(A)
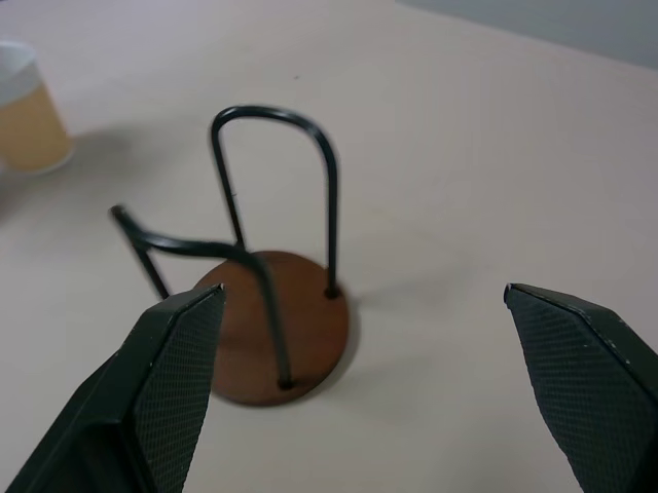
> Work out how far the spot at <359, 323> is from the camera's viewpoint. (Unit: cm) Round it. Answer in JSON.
{"answer_cm": 25}
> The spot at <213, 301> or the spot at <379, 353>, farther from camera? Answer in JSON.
{"answer": "spot at <379, 353>"}
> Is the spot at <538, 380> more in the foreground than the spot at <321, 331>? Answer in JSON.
{"answer": true}
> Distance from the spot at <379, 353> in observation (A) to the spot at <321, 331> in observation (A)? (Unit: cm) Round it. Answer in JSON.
{"answer_cm": 4}
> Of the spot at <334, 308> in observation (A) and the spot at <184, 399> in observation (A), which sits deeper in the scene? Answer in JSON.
{"answer": "spot at <334, 308> in observation (A)"}
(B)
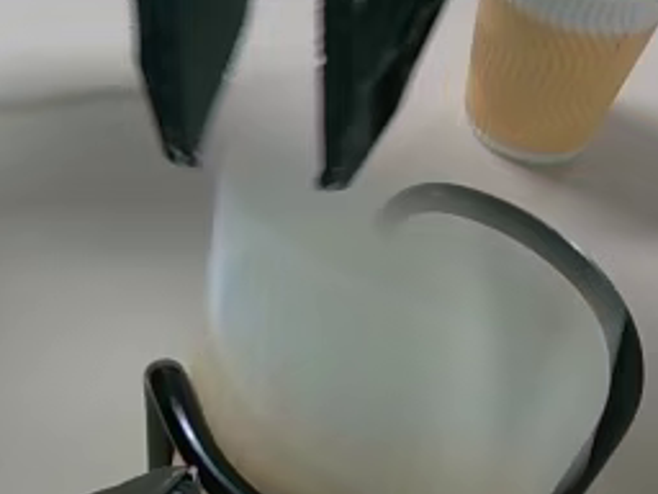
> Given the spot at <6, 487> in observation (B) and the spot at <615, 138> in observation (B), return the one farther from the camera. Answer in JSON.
{"answer": "spot at <615, 138> in observation (B)"}
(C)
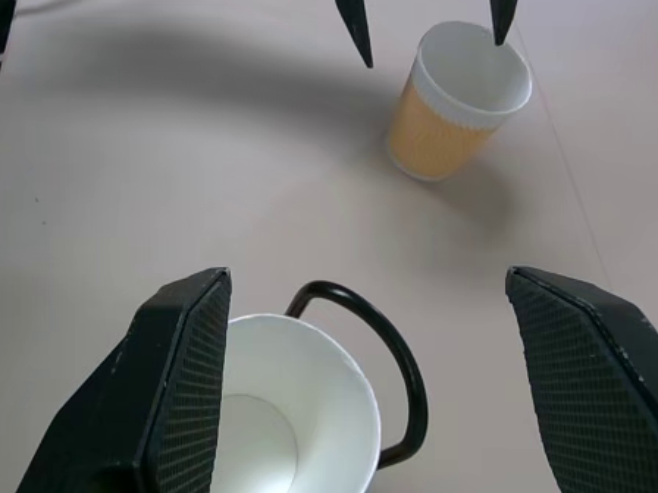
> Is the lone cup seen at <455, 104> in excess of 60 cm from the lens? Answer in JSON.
{"answer": false}
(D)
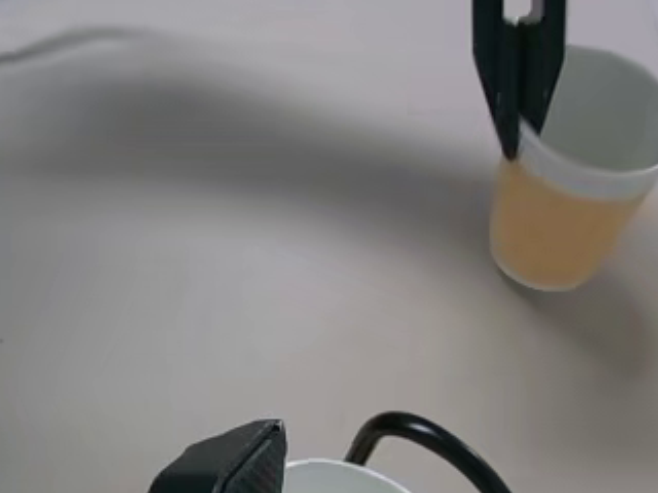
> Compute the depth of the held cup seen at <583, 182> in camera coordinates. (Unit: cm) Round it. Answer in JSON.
{"answer_cm": 31}
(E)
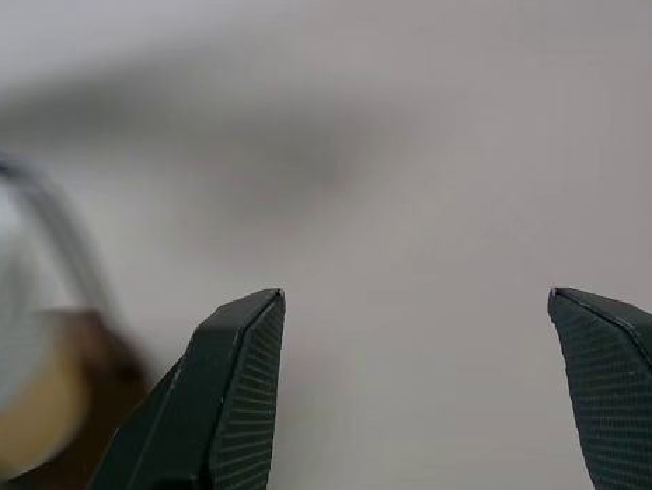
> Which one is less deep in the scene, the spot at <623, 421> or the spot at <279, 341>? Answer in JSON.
{"answer": "spot at <623, 421>"}
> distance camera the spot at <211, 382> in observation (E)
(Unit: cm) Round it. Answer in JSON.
{"answer_cm": 7}
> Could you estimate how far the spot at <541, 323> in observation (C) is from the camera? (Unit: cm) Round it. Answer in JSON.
{"answer_cm": 9}
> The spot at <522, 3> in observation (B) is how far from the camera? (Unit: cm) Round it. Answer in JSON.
{"answer_cm": 35}
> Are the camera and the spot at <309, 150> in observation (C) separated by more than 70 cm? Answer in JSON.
{"answer": false}
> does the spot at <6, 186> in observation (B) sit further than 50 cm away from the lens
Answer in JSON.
{"answer": false}
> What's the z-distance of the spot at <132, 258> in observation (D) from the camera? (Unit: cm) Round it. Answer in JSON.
{"answer_cm": 35}
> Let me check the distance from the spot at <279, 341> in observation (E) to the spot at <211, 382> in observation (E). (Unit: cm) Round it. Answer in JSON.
{"answer_cm": 3}
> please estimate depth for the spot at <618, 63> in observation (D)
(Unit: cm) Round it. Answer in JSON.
{"answer_cm": 34}
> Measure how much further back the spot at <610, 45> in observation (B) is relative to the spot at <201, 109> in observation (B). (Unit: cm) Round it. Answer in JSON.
{"answer_cm": 18}
